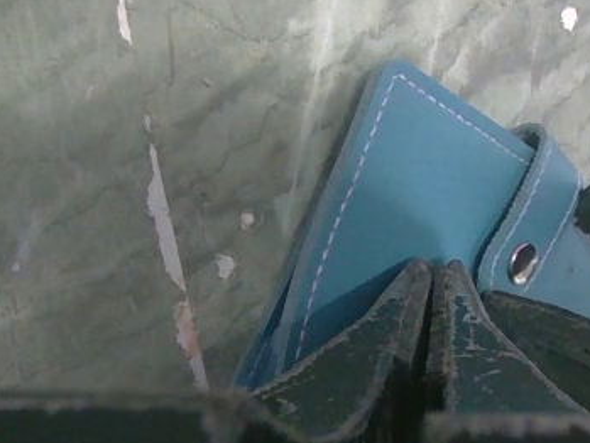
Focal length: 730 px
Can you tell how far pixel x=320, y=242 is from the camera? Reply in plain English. From the viewpoint of this photo, pixel x=320, y=242 is 13.9 cm away.
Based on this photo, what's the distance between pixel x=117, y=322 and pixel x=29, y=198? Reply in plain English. The distance from pixel x=117, y=322 to pixel x=29, y=198 is 2.4 cm.
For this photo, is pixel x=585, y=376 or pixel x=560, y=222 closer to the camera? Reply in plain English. When pixel x=585, y=376 and pixel x=560, y=222 are compared by distance to the camera, the closer is pixel x=585, y=376.
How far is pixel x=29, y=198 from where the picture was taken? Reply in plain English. From the lens, pixel x=29, y=198 is about 11.4 cm away.
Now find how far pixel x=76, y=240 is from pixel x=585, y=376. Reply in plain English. Taking depth into account, pixel x=585, y=376 and pixel x=76, y=240 are 8.8 cm apart.
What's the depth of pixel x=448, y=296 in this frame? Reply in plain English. The depth of pixel x=448, y=296 is 11.7 cm.
